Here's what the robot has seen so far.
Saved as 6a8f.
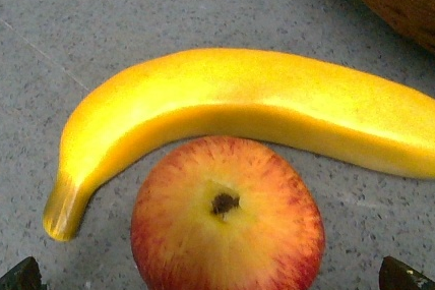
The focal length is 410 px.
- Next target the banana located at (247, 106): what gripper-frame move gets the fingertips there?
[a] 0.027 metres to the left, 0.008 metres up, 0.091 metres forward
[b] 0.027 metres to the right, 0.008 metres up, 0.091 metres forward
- b
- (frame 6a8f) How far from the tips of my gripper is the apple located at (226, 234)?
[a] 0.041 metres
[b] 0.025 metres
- b
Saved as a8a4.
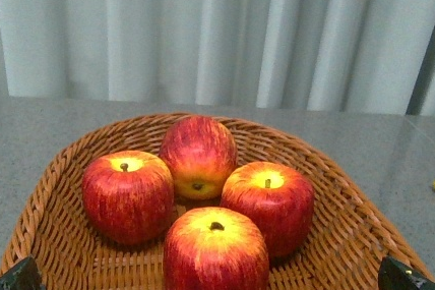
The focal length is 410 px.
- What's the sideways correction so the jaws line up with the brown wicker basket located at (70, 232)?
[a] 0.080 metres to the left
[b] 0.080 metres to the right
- a
